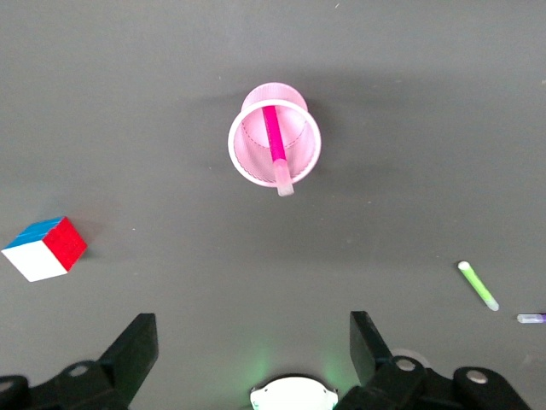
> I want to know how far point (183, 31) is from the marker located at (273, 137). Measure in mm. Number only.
153
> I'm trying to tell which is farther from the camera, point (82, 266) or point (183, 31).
point (82, 266)
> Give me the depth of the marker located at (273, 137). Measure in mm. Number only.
345
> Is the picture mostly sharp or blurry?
Sharp
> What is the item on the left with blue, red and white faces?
A cube, like a puzzle cube
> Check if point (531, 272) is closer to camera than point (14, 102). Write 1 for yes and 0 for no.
0
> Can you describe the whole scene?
A plain grey surface holds a pink cup with a pink marker in it, a cube with blue, red and white faces on the left, and a green marker and a pale purple one on the right. Black gripper parts and a white rounded object show along the bottom edge.
